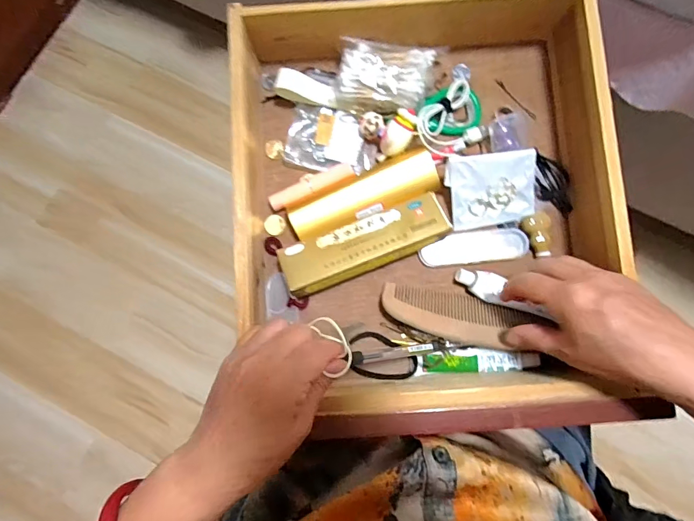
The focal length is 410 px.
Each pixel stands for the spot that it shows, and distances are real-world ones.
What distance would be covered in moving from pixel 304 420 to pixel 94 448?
747 millimetres

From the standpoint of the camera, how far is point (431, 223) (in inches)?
14.38

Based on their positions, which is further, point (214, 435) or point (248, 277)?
point (248, 277)

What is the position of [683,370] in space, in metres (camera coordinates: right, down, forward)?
(0.204, 0.067, 0.248)

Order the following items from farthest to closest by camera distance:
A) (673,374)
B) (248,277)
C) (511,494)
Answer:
(248,277)
(511,494)
(673,374)

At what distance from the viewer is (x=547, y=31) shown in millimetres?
395

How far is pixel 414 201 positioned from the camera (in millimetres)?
375

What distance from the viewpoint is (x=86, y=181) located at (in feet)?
2.98

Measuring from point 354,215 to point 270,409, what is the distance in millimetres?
197

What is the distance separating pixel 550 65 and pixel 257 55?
0.29m

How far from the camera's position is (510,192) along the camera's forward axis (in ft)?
1.25

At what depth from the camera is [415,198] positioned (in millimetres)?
382

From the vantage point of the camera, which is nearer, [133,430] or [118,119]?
[133,430]

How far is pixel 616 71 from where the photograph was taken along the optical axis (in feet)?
1.69

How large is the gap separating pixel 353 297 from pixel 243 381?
16.1 centimetres

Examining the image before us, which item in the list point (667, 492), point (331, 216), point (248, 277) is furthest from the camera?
point (667, 492)

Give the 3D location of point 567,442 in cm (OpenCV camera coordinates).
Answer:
(20.5, 16.8, 37.9)

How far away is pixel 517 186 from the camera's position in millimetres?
380

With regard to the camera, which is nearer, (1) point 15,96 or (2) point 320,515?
(2) point 320,515

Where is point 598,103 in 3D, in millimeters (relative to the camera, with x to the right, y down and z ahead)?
(206, -129, 335)

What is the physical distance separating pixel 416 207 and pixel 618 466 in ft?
2.51

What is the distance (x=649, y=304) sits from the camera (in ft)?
0.87

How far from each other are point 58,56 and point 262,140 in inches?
34.09
